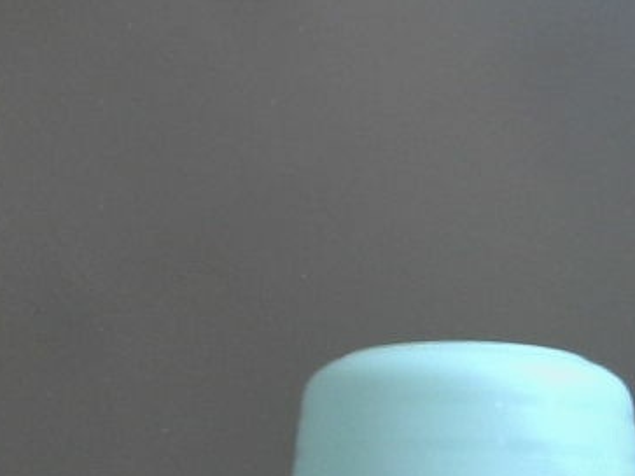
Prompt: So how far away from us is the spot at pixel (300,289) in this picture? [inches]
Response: Roughly 13.4 in

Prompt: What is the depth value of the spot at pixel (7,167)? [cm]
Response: Roughly 34.9 cm

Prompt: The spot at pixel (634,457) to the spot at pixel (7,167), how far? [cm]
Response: Roughly 29.4 cm

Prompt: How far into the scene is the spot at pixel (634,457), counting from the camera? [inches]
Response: Roughly 4.8 in

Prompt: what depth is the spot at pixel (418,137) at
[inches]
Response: Roughly 13.6 in

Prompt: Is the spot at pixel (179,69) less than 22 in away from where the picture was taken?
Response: Yes

